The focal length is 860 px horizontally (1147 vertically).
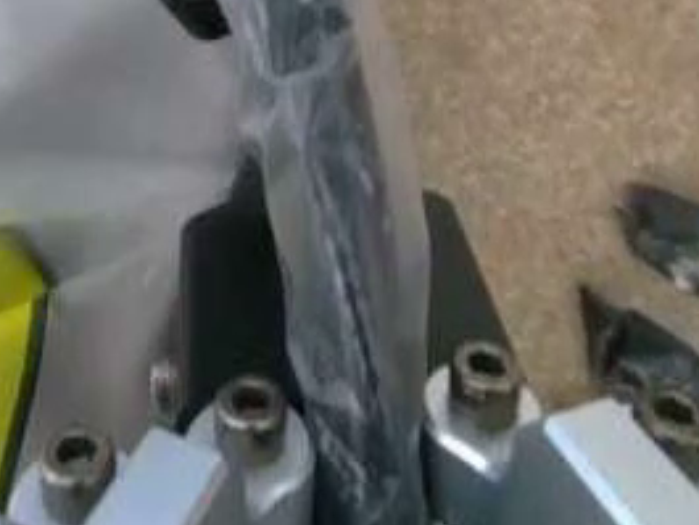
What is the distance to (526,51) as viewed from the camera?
1.263 ft

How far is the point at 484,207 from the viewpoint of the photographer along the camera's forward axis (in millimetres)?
387

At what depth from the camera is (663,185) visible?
0.37 m

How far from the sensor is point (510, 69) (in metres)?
0.39

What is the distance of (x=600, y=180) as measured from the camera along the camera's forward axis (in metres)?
0.38

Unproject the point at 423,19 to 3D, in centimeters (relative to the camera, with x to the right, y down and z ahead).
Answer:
(3.2, -8.3, 39.5)

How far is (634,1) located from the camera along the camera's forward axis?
37.6 centimetres

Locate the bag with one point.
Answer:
(317, 191)

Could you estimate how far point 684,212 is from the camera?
1.205ft

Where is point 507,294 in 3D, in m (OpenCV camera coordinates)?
(0.065, 0.010, 0.384)

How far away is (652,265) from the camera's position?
37.0cm
